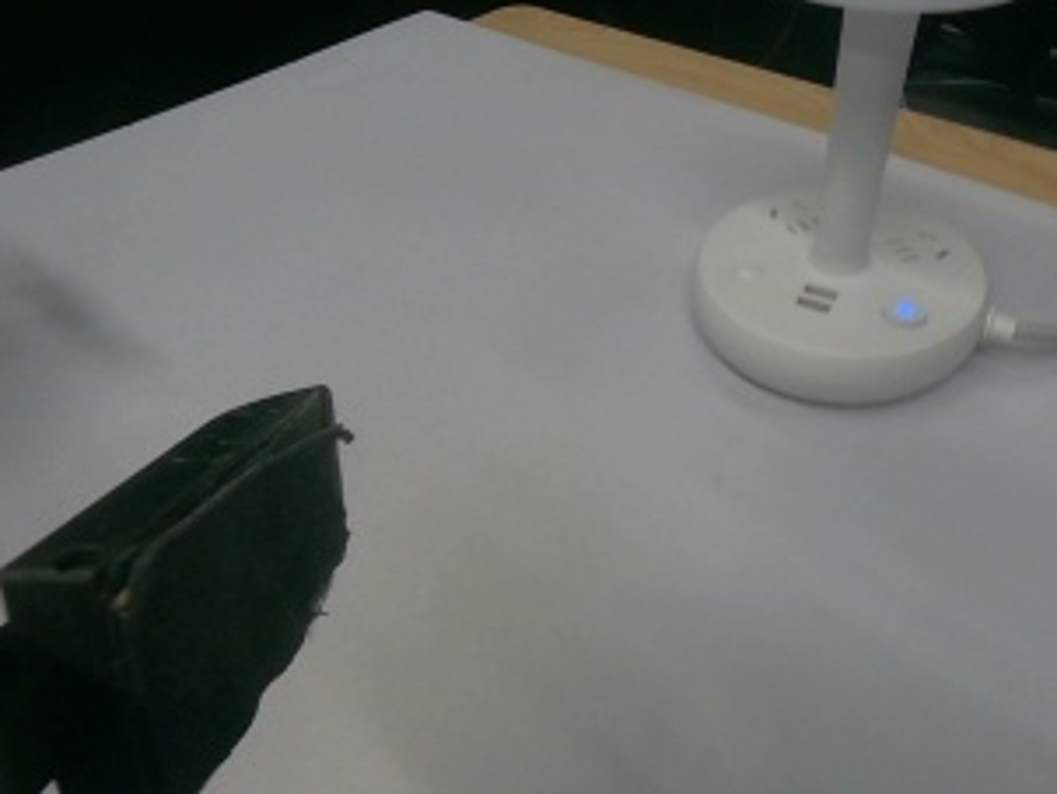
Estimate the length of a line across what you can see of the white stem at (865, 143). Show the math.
Real span ≈ 1.9 cm
Edges: (830, 138), (886, 146)
Apparent span = √((886 - 830)² + (146 - 138)²) = 57 px
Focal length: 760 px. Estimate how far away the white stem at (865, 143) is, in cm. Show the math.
Distance = focal length × real span / apparent span = 760 × 1.9 / 57 = 25.3 cm
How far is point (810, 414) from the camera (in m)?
0.289
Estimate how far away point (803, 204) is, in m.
0.338
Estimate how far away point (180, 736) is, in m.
0.061
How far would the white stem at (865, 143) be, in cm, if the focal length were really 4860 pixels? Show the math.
Distance = focal length × real span / apparent span = 4860 × 1.9 / 57 = 162.0 cm
